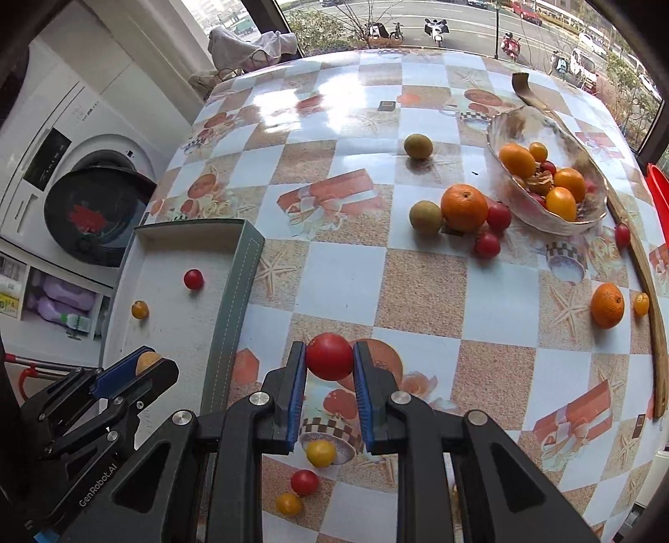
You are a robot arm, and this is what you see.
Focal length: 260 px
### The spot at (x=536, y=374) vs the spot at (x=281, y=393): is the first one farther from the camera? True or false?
True

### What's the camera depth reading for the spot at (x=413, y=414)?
6.6 cm

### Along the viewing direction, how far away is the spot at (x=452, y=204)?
16.6 cm

